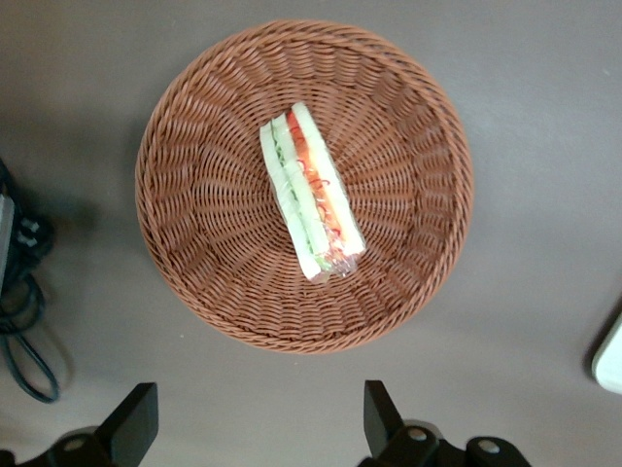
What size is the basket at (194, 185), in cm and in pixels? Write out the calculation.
Actual size ~ 28.9 cm
Opposite edges: (186, 68), (423, 305)
Size in the image = sqrt((423 - 186)**2 + (305 - 68)**2) = 335 px
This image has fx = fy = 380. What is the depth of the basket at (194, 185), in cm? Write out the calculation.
Distance = focal length * actual size / size in the image = 380 * 28.9 / 335 = 32.8 cm
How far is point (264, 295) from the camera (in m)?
0.40
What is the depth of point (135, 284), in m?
0.41
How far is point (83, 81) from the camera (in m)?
0.35
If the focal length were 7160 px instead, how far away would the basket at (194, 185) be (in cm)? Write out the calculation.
Distance = focal length * actual size / size in the image = 7160 * 28.9 / 335 = 617.7 cm
